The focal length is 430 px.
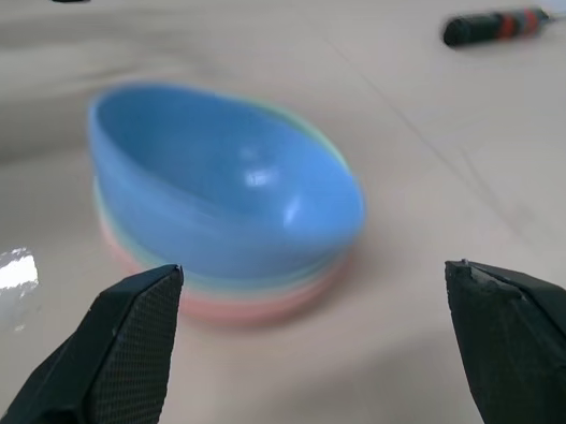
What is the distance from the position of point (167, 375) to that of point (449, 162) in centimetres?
31.9

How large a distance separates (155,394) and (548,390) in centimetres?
6.7

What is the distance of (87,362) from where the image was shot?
2.36 inches

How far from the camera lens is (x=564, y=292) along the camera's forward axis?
0.073 meters

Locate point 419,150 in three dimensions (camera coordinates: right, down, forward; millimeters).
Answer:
(114, -51, 359)

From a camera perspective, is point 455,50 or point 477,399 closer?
point 477,399

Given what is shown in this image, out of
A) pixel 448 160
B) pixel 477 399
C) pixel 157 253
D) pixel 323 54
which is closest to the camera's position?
pixel 477 399

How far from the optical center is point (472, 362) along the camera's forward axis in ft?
0.284

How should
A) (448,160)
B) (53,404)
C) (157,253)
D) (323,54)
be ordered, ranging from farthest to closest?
(323,54), (448,160), (157,253), (53,404)

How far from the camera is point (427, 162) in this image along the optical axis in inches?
13.72

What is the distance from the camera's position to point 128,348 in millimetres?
67

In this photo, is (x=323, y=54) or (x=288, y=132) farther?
(x=323, y=54)

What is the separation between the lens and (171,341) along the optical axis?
3.61 inches

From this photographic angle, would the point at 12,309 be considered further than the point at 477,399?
Yes

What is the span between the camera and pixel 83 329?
0.067 metres

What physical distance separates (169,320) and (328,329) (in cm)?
15.3

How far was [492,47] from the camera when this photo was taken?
522 mm

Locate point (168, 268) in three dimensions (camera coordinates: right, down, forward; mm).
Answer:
(-26, 13, 97)

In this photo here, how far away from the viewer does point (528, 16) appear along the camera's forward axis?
1.650 ft

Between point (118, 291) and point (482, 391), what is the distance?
0.073 meters

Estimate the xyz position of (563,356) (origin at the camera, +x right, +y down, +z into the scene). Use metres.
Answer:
(0.041, 0.021, 0.061)

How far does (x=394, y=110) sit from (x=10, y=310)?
34.0 centimetres

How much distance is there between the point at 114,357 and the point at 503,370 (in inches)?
2.58
